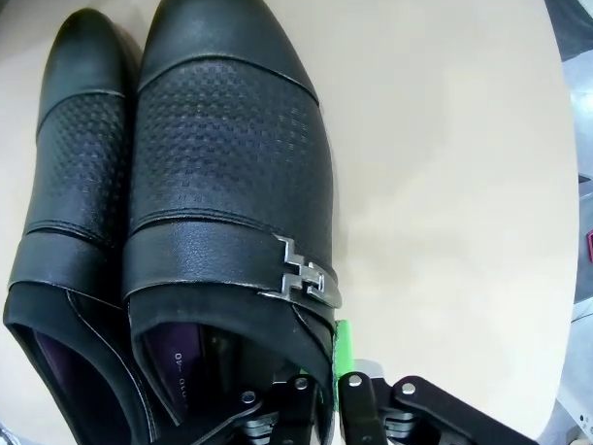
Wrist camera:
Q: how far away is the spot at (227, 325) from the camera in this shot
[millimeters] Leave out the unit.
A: 96
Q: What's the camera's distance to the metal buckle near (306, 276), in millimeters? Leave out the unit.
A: 114
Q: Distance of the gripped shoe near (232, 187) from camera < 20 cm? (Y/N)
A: Y
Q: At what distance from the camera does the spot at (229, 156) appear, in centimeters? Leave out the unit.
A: 12.6
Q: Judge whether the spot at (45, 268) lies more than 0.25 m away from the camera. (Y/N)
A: N
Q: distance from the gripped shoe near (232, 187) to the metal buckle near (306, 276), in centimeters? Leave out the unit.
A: 4.0
